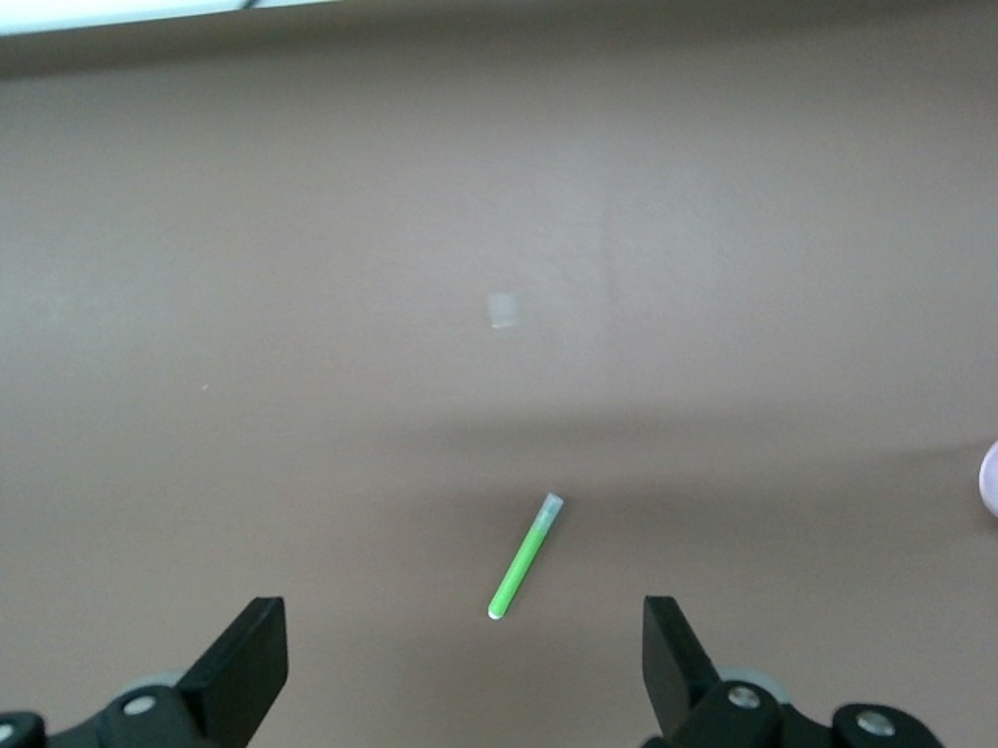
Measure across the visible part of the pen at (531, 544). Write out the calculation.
Physical size ≈ 13.1 cm
Opposite edges: (493, 617), (557, 496)
Apparent size = √((557 − 493)² + (617 − 496)²) = 137 px
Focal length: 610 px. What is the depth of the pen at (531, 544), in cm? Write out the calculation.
Depth = focal length × physical size ÷ apparent size = 610 × 13.1 ÷ 137 = 58.3 cm
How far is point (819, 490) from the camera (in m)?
0.526
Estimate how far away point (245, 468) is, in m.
0.588
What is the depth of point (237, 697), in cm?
12.3
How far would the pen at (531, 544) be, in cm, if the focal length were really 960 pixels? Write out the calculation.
Depth = focal length × physical size ÷ apparent size = 960 × 13.1 ÷ 137 = 91.8 cm
